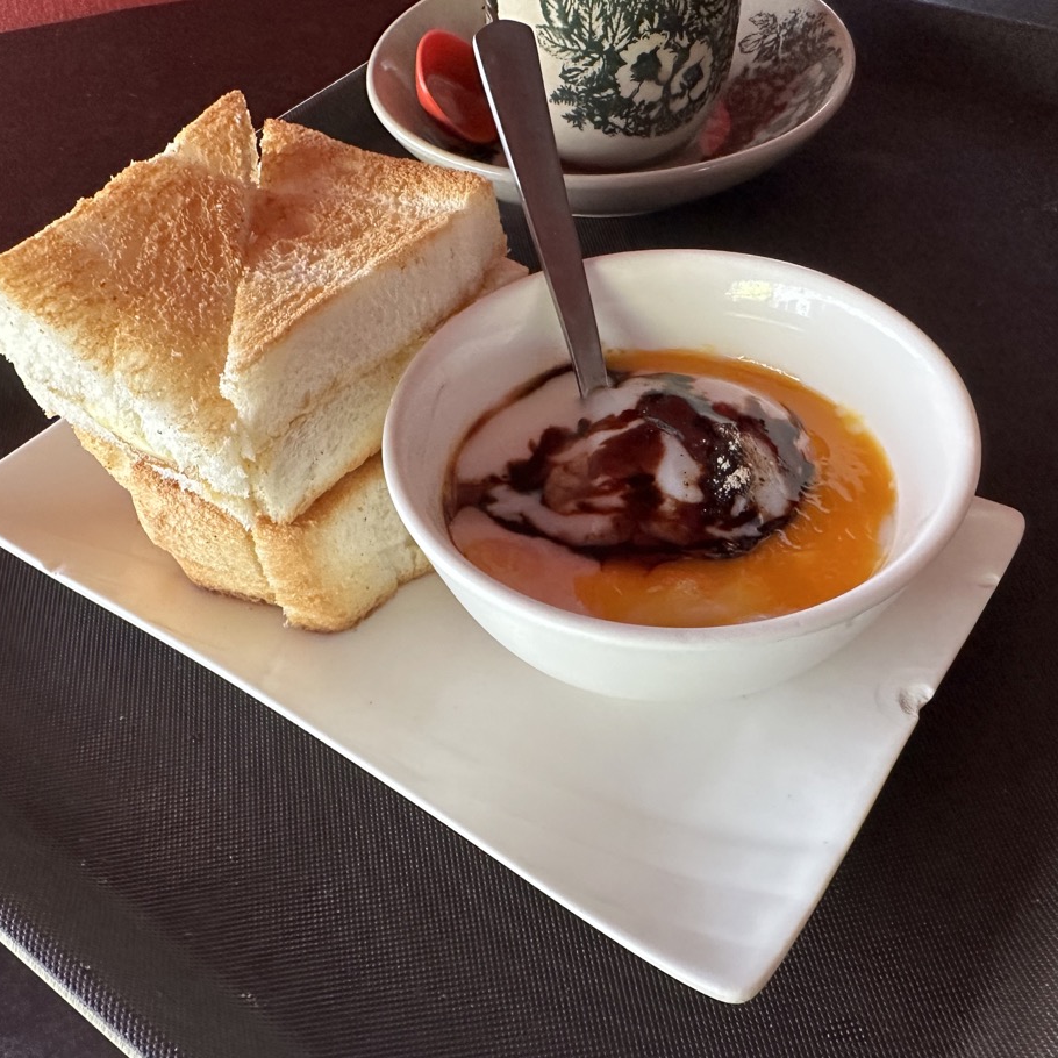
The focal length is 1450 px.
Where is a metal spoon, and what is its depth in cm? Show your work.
Location: (542, 186)
Edge pixels: (498, 20), (595, 388)
Size in the image = sqrt((595 - 498)**2 + (388 - 20)**2) = 381 px
Actual size ~ 7.8 cm
Depth = focal length * actual size / size in the image = 1450 * 7.8 / 381 = 29.7 cm
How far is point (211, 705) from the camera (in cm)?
29.4
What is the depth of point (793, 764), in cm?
25.8
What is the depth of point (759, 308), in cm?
29.8
